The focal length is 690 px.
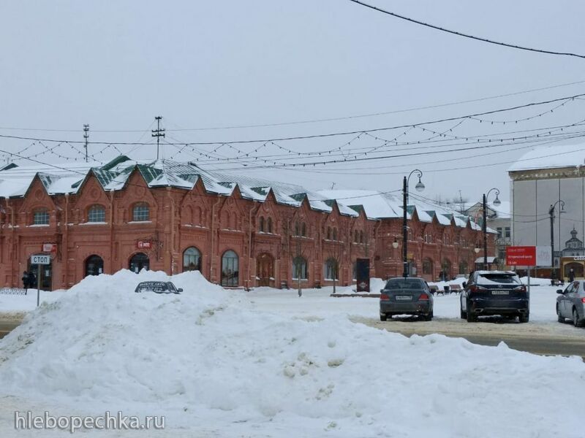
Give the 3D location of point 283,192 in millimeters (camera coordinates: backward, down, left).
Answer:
(-67625, -2618, 896)

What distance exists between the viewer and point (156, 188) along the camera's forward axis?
50375 mm

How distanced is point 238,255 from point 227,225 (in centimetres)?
271

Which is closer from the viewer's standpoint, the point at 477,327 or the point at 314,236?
the point at 477,327

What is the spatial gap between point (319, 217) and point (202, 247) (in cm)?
1716

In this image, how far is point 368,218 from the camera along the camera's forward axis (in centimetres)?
7438

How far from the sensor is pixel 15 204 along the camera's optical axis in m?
55.8

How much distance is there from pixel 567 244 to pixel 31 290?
179 feet

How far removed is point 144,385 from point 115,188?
43.9 m

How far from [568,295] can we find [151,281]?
14664 mm

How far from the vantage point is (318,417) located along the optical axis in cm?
821

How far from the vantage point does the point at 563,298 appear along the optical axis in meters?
24.0

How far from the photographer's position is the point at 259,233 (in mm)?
57969

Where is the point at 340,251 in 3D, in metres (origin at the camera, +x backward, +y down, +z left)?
(-69.06, 3.26, -4.80)

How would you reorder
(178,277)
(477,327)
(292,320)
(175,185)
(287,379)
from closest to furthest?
1. (287,379)
2. (292,320)
3. (477,327)
4. (178,277)
5. (175,185)

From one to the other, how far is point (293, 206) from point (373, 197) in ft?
62.5

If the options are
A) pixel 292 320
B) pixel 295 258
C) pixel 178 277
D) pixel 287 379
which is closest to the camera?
pixel 287 379

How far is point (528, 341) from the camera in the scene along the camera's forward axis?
55.2ft

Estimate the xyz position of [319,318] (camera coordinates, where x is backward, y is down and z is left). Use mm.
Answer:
(-23781, 3442, -946)

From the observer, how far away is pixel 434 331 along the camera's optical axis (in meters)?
19.5

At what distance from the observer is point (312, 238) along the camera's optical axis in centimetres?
6519

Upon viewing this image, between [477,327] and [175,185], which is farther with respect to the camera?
[175,185]
